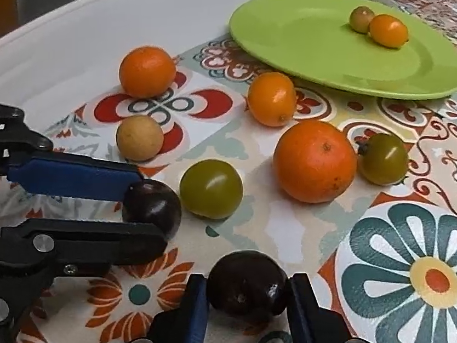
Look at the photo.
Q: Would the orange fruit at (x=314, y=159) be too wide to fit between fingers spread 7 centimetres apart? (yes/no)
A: No.
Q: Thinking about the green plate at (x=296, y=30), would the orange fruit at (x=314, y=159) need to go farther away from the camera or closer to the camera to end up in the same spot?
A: farther
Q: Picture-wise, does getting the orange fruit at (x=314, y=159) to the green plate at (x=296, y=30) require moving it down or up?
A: up
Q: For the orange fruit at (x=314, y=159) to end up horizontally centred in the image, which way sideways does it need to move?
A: left
